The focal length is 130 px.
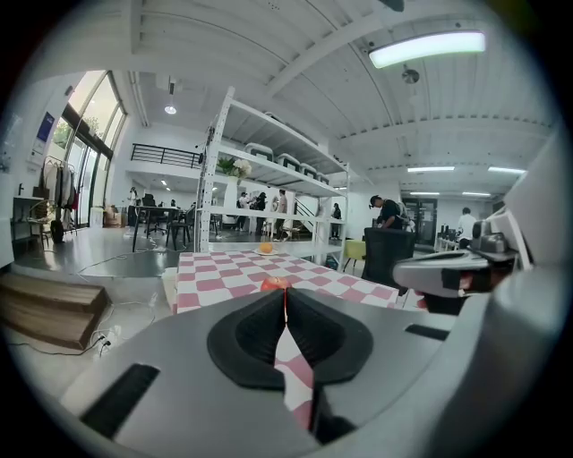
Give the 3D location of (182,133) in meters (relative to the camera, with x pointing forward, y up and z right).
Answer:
(3.971, 3.730, -4.162)

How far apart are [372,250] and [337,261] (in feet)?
3.392

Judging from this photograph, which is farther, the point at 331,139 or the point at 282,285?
the point at 331,139

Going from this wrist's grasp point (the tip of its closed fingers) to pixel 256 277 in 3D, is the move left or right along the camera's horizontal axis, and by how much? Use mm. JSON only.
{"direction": "left", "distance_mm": 117}

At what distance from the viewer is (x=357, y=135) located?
8.161ft

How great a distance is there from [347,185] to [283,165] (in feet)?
4.382

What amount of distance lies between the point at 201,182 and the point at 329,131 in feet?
9.230

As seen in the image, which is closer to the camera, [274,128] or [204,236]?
[204,236]

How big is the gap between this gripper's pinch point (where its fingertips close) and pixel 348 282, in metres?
0.460

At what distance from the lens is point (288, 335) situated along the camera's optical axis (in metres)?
0.224

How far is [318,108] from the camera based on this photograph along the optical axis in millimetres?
1944

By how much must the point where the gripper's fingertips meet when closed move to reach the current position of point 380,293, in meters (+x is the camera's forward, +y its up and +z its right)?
(0.260, -0.173, 0.306)

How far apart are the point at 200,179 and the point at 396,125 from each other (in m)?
3.407

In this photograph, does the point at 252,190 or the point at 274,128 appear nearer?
the point at 274,128

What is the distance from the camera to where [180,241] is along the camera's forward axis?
2.493 meters

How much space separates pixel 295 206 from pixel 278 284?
16.401 ft

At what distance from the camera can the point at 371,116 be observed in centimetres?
186.3

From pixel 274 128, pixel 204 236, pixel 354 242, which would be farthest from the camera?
pixel 354 242

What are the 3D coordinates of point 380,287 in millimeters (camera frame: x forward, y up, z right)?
(411, -226, 349)

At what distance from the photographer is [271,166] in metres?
1.073

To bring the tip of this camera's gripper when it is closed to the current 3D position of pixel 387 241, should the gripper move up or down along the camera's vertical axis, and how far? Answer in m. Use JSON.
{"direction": "down", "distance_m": 0.083}

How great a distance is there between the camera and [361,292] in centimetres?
38.6

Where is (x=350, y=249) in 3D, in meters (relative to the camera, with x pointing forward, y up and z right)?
(2.525, -0.456, 1.288)

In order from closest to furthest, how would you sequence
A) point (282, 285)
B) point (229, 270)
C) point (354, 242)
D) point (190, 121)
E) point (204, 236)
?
1. point (282, 285)
2. point (229, 270)
3. point (204, 236)
4. point (354, 242)
5. point (190, 121)

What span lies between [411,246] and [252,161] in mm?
1482

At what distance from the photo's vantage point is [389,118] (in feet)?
5.630

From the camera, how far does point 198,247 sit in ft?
3.888
